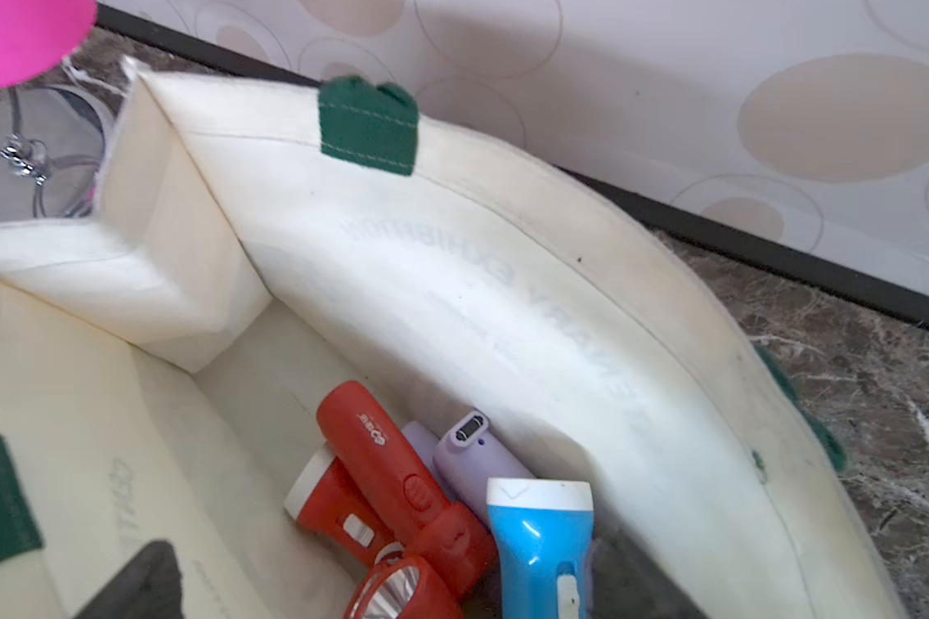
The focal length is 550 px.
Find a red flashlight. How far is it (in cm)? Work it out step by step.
Location: (433, 525)
Edge pixels: (377, 513), (427, 469)
Size in the image = sqrt((427 - 377)^2 + (513 - 469)^2) = 67 px
Actual size ≈ 3.4 cm
Depth = focal length * actual size / size in the image = 550 * 3.4 / 67 = 27.9 cm
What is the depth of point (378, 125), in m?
0.201
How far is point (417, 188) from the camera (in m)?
0.227
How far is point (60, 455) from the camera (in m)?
0.212
